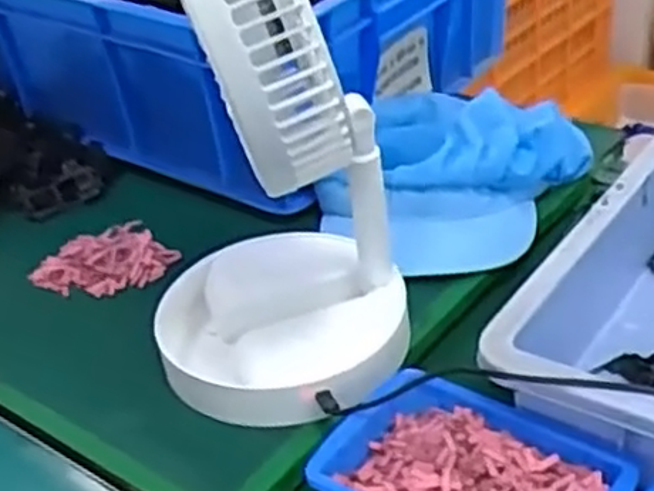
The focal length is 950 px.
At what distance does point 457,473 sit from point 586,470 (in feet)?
0.216

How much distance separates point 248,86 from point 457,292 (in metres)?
0.264

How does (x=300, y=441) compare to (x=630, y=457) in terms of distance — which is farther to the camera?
(x=300, y=441)

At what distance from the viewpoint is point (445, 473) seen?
1.615 feet

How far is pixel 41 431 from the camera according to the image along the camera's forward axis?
0.575 metres

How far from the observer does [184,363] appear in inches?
22.94

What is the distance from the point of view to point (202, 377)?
0.571 meters

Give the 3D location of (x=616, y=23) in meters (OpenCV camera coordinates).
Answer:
(0.454, -0.347, 1.491)

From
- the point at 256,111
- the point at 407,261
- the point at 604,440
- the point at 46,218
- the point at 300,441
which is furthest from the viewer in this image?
the point at 46,218

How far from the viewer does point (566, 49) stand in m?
1.431

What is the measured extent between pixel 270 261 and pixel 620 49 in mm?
1047

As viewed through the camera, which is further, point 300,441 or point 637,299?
point 637,299

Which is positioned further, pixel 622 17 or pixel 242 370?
pixel 622 17

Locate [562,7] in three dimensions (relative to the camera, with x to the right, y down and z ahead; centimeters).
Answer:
(34.7, -34.9, 140.3)

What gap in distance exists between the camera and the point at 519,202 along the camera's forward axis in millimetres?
691

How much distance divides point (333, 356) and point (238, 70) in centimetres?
20.3

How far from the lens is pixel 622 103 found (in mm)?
1566

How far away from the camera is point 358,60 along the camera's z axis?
70.8cm

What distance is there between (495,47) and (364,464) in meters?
0.500

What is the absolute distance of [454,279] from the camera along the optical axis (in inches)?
25.00

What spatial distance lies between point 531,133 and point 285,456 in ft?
0.933

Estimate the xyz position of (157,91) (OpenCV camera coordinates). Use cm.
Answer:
(-13.2, -12.0, 75.3)

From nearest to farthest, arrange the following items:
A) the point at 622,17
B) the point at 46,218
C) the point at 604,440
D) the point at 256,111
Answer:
the point at 256,111 < the point at 604,440 < the point at 46,218 < the point at 622,17
